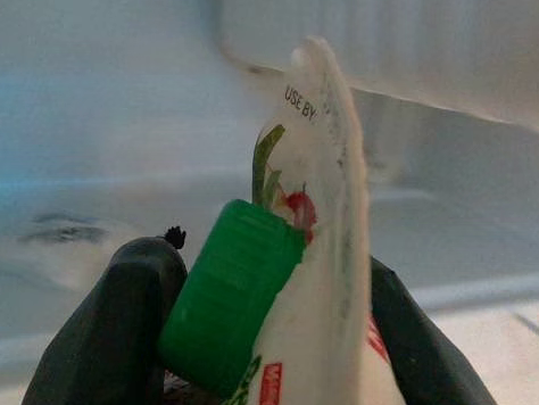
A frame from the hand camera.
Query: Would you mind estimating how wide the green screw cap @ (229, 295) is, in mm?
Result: Approximately 13 mm.
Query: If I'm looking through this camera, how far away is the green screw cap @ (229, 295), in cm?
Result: Approximately 6.8 cm.
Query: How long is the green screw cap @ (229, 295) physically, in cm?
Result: Approximately 2.8 cm.
